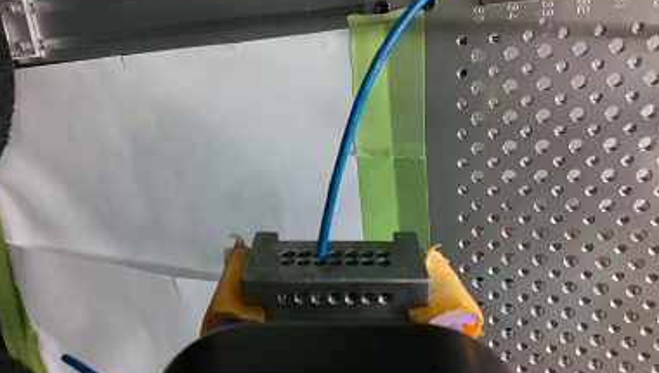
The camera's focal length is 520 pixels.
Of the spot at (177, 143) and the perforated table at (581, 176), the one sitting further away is the spot at (177, 143).
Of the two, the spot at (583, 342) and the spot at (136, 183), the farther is the spot at (136, 183).
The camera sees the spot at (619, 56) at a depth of 31.7 cm.
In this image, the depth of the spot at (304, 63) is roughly 37.5 cm.
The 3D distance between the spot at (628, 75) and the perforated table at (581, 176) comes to 6.7 cm.
